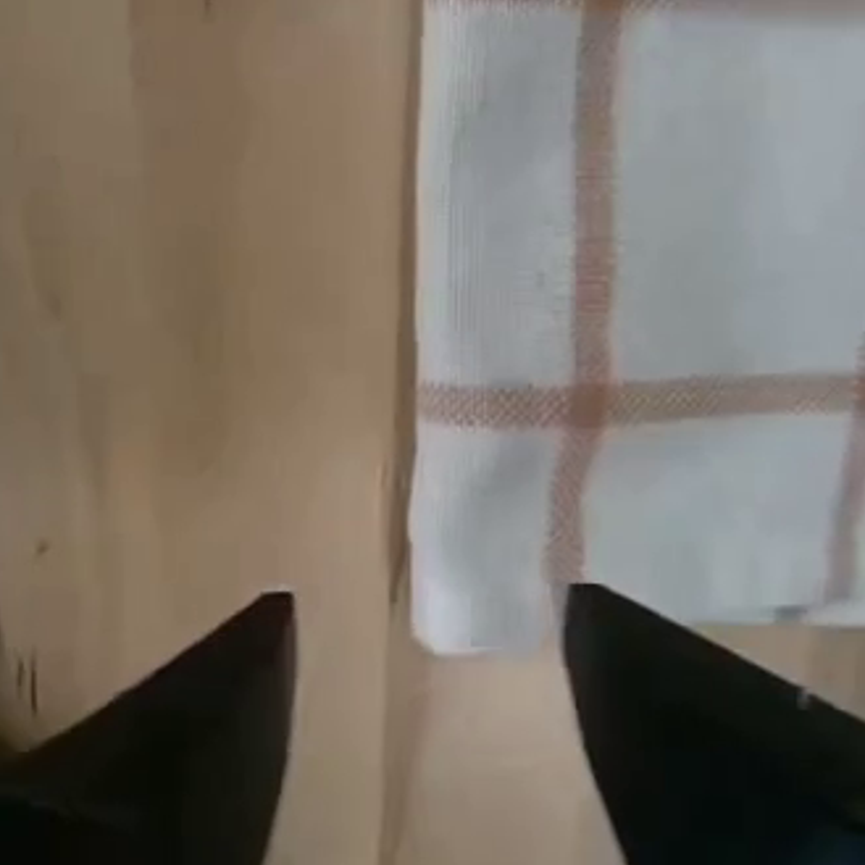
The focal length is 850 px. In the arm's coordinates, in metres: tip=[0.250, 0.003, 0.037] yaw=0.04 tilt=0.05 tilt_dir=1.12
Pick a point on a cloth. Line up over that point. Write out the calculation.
Cloth: pixel (813, 216)
Spot straight below the gripper: (421, 500)
Error right in the image ≈ 0.066 m
Error up in the image ≈ 0.049 m
Image right, in the arm's axes = (cos(yaw), sin(yaw)) = (cos(0.04), sin(0.04)) = (0.999, 0.040)
Image up, in the arm's axes = (-sin(yaw), cos(yaw)) = (-0.040, 0.999)
Move = error right * image right + error up * image up = 0.066 * (0.999, 0.040) + 0.049 * (-0.040, 0.999) = (0.064, 0.052) m
Target = tip + move = (0.250, 0.003) + (0.064, 0.052) = (0.314, 0.055) m
Length of the move = sqrt(0.064^2 + 0.052^2) = 0.082 m
Already lined up (within 0.02 m)? 0.082 >= 0.02, so no
